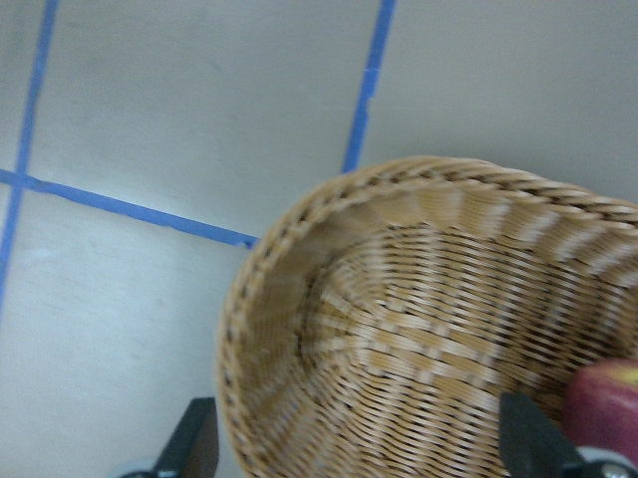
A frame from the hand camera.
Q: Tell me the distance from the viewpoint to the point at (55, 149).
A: 34.0 cm
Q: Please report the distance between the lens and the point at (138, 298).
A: 34.0 cm
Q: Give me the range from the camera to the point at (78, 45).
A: 33.3 cm
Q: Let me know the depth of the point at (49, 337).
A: 35.0 cm
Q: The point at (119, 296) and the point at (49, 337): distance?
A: 6.6 cm
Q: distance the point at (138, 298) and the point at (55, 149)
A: 12.5 cm
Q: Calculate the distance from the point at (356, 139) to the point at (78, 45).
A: 21.3 cm
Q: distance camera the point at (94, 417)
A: 35.0 cm
